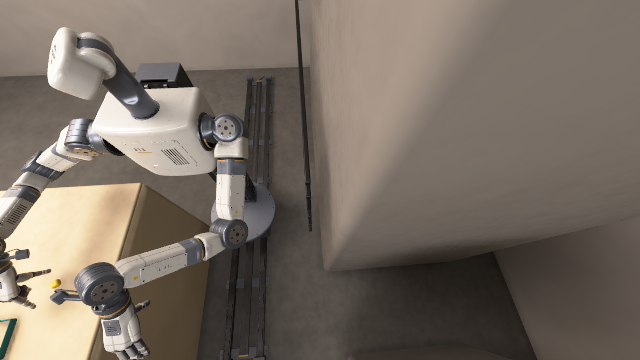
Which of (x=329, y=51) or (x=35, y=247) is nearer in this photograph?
(x=329, y=51)

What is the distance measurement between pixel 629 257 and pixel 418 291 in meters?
1.033

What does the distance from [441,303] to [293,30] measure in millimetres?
2772

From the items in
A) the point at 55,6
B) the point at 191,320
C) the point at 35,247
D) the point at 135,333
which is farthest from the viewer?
the point at 55,6

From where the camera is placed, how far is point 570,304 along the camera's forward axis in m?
1.271

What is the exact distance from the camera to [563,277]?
4.259 ft

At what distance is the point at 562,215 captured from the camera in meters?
0.623

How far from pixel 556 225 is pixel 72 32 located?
56.34 inches

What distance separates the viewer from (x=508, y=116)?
0.219 m

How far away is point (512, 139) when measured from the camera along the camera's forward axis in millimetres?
257

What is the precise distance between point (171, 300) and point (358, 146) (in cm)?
139.1

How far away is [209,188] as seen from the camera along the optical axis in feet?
6.473

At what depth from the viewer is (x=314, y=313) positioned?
156.8 cm

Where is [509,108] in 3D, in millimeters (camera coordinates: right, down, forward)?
(175, -66, 209)

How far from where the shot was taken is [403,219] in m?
0.527

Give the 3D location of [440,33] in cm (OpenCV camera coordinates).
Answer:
(8.1, -9.9, 15.3)

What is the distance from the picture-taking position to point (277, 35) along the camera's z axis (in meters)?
2.365

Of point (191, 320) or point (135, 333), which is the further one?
point (191, 320)

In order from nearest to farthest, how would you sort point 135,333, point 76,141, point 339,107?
point 339,107 < point 135,333 < point 76,141

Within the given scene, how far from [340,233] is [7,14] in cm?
354.5

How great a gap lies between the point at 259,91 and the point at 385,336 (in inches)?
98.03

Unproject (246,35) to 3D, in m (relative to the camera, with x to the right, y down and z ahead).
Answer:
(-0.760, -1.494, 2.340)

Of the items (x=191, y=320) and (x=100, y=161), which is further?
(x=100, y=161)
